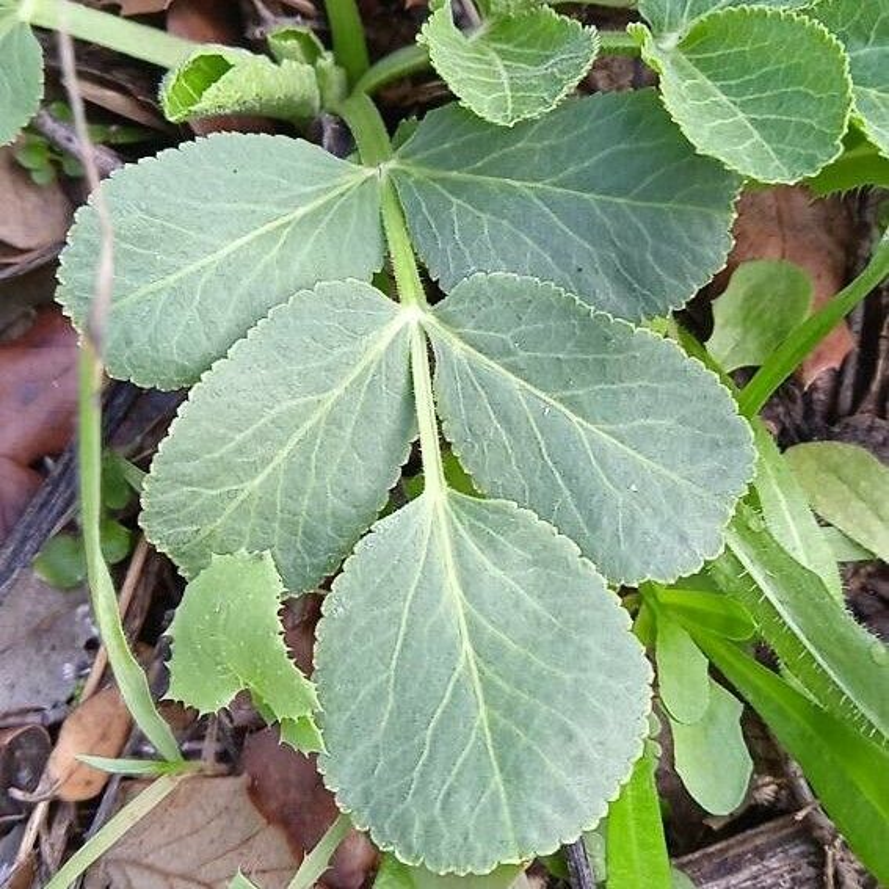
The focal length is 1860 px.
(1) How far is the fallen dead leaf @ x=196, y=842 from me, looking through this camera in centimeters? Use a full sentence.
Solution: The depth at the fallen dead leaf @ x=196, y=842 is 31.9cm.
(2) please estimate depth for the green leaflet @ x=475, y=685
I need it in centimeters. Use a full sentence.
Solution: As far as I can tell, the green leaflet @ x=475, y=685 is 27.5cm from the camera.
(3) I need to know which of point x=877, y=212 and point x=267, y=378 is farther from the camera. Use a full sentence.
Solution: Checking point x=877, y=212 against point x=267, y=378, the farther from the camera turns out to be point x=877, y=212.
(4) distance camera point x=218, y=257
I need it in centimeters. Use a full sentence.
Solution: The depth of point x=218, y=257 is 28.8cm.
(5) Where along the depth axis is point x=864, y=353, counting from the camera in centimeters? Use a full sentence.
Solution: The distance between the lens and point x=864, y=353 is 36.3cm.
